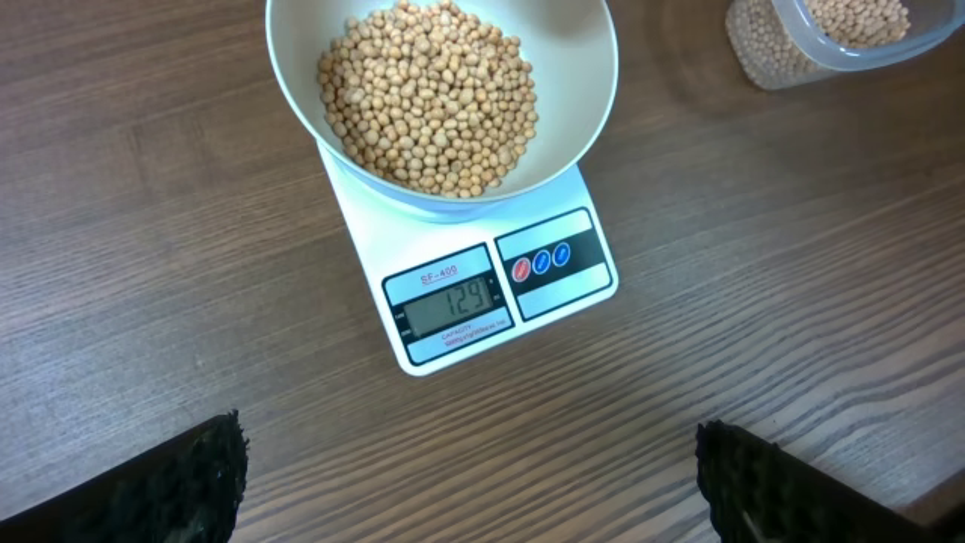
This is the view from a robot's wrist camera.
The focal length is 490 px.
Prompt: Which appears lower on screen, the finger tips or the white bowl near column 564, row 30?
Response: the finger tips

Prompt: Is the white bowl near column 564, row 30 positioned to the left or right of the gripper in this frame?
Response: right

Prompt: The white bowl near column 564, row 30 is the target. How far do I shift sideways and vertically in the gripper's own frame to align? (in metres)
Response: right: 0.045 m and up: 0.073 m

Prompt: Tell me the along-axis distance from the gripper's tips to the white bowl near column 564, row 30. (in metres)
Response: 0.236 m

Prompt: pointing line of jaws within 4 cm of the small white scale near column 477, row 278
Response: nope

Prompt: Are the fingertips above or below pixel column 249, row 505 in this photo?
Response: above

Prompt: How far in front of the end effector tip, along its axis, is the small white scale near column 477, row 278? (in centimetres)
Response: 19.6 cm

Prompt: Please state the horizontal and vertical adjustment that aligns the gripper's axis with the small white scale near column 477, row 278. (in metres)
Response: left: 0.004 m and down: 0.063 m

